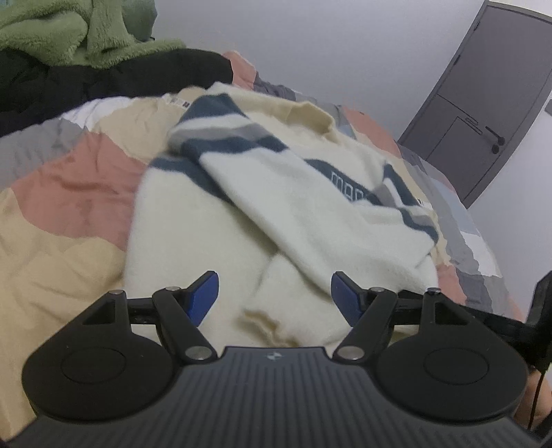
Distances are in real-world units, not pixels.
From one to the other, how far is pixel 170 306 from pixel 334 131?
56.0 centimetres

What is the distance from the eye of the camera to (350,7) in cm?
123.3

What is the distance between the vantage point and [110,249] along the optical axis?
0.189 meters

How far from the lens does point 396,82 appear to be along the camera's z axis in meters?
1.615

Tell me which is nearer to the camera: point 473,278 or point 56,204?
point 56,204

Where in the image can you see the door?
[489,103]

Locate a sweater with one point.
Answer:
[293,206]

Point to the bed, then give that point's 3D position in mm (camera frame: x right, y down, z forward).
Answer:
[69,179], at (-238, -44, 225)

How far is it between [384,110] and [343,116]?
1339mm

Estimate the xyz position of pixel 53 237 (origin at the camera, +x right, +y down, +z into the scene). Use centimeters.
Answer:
(-20.6, 1.9, 17.3)

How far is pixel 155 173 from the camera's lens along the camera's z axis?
0.796ft

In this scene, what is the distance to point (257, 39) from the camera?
1409 mm

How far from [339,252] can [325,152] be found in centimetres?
29.2

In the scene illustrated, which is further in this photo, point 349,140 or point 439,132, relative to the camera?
point 439,132

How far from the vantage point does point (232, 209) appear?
277 mm

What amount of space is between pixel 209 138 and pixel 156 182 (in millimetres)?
107

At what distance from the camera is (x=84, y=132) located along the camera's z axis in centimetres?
28.9

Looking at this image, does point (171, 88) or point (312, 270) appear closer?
point (312, 270)

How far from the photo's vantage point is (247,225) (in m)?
0.276

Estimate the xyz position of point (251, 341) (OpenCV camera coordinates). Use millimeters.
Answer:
(-20, 102, 194)
